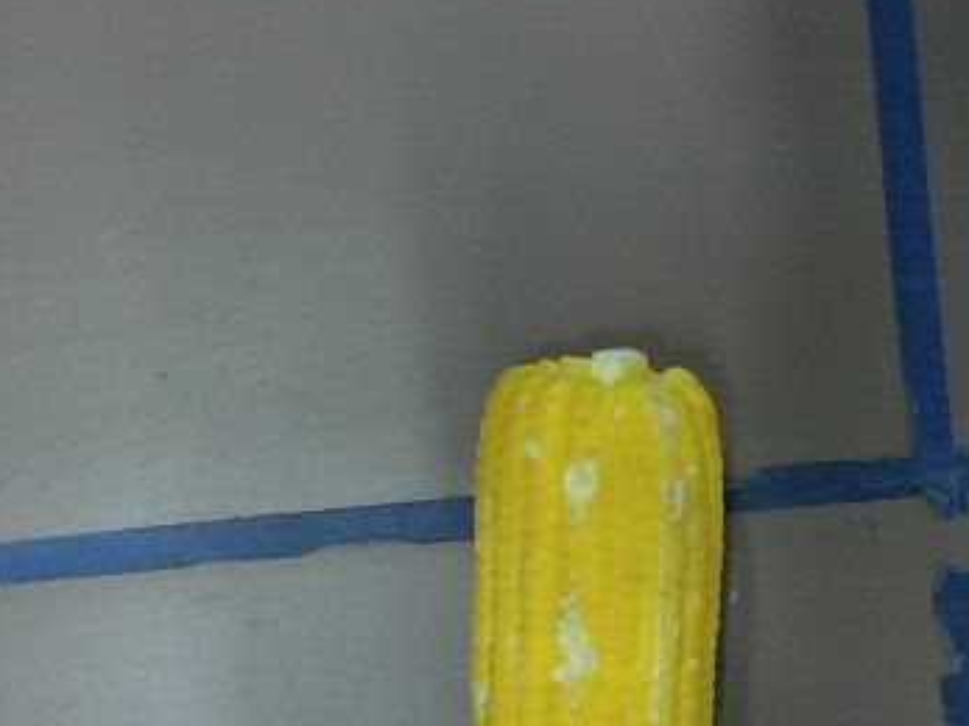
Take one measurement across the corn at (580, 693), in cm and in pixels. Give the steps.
Physical span ≈ 4.8 cm
Edge pixels: (472, 692), (709, 696)
Span in pixels = √((709 − 472)² + (696 − 692)²) = 237 px
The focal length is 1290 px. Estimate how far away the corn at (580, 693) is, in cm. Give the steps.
Depth = focal length × physical span / span in pixels = 1290 × 4.8 / 237 = 26.1 cm
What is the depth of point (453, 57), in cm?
29.4
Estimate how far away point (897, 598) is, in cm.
29.7
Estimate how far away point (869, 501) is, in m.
0.296
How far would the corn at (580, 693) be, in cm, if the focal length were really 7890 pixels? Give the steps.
Depth = focal length × physical span / span in pixels = 7890 × 4.8 / 237 = 159.8 cm
